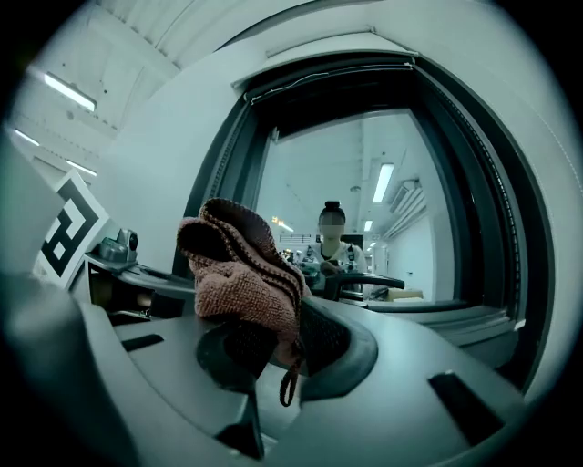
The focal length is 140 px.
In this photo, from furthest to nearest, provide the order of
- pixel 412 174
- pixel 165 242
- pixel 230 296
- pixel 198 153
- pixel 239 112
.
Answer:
pixel 412 174
pixel 239 112
pixel 198 153
pixel 165 242
pixel 230 296

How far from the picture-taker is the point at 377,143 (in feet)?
5.34

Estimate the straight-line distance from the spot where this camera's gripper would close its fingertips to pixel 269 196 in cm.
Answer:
57.6

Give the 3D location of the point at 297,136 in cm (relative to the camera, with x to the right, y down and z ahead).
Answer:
(2.9, -51.8, 67.1)

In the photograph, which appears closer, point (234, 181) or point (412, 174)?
point (234, 181)

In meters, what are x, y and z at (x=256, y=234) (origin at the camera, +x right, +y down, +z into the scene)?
(-0.021, 0.003, 0.081)

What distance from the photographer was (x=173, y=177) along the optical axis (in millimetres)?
281

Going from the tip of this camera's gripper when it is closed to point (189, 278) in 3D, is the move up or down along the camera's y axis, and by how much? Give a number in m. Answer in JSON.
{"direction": "down", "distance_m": 0.070}

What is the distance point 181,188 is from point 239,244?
1.246 feet

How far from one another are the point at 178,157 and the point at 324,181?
281.0 centimetres

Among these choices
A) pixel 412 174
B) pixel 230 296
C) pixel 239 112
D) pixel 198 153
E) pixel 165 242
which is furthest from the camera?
pixel 412 174

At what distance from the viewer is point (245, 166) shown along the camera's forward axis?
47.8 cm

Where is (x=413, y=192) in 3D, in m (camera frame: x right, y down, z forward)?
(2.406, -0.749, 2.164)

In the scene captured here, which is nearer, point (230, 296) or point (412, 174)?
point (230, 296)

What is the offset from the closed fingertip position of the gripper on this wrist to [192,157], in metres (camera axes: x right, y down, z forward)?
(-0.285, -0.269, 0.218)

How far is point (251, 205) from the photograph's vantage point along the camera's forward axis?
0.52 meters

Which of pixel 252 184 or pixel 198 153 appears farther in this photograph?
pixel 252 184

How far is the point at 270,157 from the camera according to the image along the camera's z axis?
63.7 centimetres

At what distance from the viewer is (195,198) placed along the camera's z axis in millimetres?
339

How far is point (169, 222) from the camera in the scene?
0.925ft

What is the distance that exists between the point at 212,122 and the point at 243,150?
150mm

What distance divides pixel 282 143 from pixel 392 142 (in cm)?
183.5

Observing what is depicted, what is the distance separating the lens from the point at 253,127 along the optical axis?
499 mm

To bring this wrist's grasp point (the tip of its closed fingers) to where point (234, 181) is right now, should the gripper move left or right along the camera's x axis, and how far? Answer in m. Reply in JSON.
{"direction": "left", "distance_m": 0.187}

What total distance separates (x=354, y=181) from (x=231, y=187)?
8.970 feet

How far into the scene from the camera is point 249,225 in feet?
0.26

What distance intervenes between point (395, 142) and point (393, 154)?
0.796 feet
